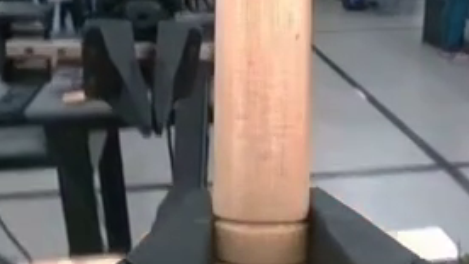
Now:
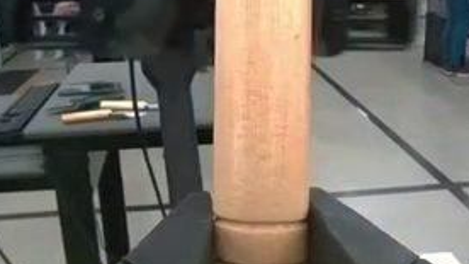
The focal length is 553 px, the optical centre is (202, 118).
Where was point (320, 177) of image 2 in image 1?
[319, 161]
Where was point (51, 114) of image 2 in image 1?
[53, 95]
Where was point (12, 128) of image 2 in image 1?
[14, 109]
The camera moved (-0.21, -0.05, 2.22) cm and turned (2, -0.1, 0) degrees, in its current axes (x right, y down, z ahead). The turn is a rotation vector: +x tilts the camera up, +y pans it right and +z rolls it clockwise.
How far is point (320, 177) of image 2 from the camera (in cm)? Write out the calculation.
Same point in image 1: (319, 161)
Lens distortion: small
Without the rotation = (319, 161) rotated by (-2, 0.1, 0) degrees = (320, 181)
Disparity in y = 181 − 177 = 4 px, too small to triangulate
Depth by eye ≈ 321.3 cm
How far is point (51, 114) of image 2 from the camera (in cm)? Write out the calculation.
Same point in image 1: (53, 95)
Lens distortion: small
Without the rotation = (53, 95) rotated by (-2, 0.1, 0) degrees = (54, 114)
Disparity in x = 54 − 51 = 3 px, too small to triangulate
Depth by eye ≈ 116.5 cm
